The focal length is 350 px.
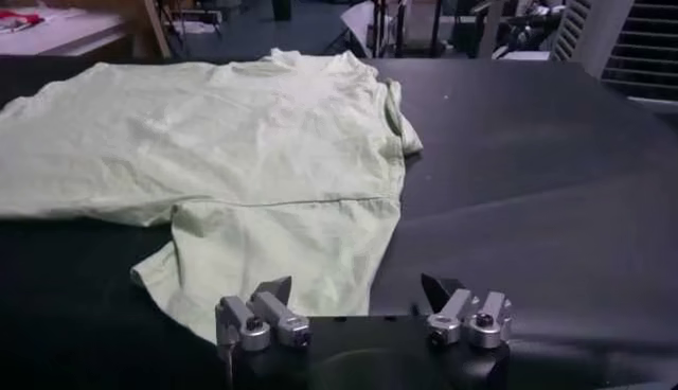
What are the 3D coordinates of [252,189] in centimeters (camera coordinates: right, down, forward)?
(-8.5, -1.2, 33.7)

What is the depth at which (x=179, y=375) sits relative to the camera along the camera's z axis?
0.21 metres

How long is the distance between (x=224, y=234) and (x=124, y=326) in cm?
9.2

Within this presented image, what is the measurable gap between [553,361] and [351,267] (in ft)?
0.46

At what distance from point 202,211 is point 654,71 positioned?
49.46 inches

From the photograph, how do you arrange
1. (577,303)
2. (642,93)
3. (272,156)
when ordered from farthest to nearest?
(642,93), (272,156), (577,303)

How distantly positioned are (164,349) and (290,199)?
0.510 feet

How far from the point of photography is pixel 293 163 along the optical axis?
370 mm

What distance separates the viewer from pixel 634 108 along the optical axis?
1.581ft

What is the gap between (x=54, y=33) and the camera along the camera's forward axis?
92.3 cm

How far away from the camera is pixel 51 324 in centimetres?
23.7

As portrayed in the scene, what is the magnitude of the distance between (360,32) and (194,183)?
312.7 centimetres

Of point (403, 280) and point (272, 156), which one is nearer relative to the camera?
point (403, 280)

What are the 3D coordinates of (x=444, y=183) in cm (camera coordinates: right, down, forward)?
(10.5, -1.8, 35.4)

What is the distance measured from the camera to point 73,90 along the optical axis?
55.0 centimetres

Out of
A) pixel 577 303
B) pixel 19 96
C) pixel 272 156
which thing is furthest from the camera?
pixel 19 96

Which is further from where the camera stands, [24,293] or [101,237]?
[101,237]

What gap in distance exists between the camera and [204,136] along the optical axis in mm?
419

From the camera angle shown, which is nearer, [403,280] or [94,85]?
[403,280]

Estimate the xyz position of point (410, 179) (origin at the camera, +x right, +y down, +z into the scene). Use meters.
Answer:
(0.072, -0.022, 0.360)

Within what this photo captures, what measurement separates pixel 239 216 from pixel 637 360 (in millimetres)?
290

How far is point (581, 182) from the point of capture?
0.35m

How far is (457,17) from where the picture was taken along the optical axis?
354.4cm
